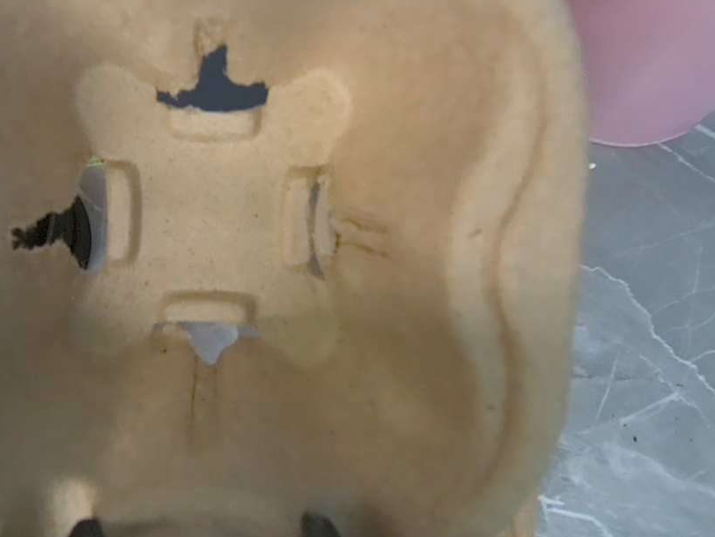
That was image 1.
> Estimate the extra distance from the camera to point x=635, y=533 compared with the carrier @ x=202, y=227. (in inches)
7.5 inches
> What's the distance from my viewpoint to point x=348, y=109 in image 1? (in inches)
4.5 inches
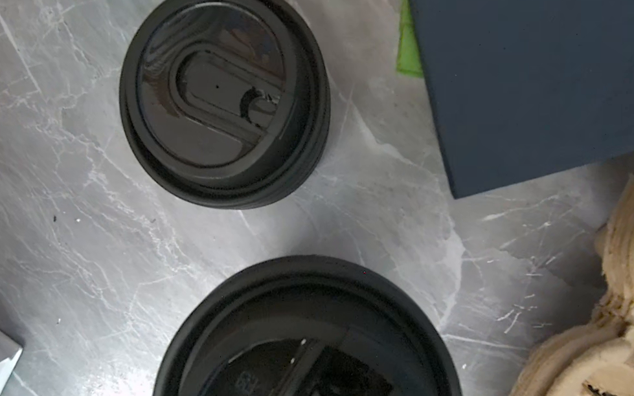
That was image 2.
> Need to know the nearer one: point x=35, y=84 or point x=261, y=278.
point x=261, y=278
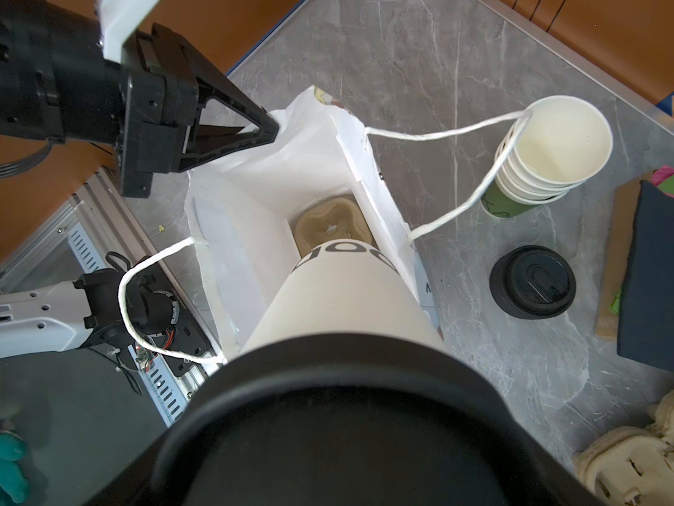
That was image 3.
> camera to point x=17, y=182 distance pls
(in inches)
19.7 inches
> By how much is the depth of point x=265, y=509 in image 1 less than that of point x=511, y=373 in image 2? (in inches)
5.2 inches
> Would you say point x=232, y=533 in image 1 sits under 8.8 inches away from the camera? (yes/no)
yes
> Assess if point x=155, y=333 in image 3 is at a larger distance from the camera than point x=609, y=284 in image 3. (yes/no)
yes
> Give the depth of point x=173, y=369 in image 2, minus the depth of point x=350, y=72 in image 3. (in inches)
-15.2 inches
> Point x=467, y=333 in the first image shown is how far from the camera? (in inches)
3.7 inches
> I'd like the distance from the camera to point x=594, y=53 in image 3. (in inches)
17.4 inches
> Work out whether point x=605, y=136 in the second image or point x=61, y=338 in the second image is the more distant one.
point x=61, y=338 in the second image
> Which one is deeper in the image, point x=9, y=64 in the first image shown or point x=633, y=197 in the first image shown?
point x=633, y=197 in the first image shown
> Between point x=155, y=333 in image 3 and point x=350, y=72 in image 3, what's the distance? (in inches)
21.0 inches
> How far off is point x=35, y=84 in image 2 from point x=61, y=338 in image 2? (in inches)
5.0 inches
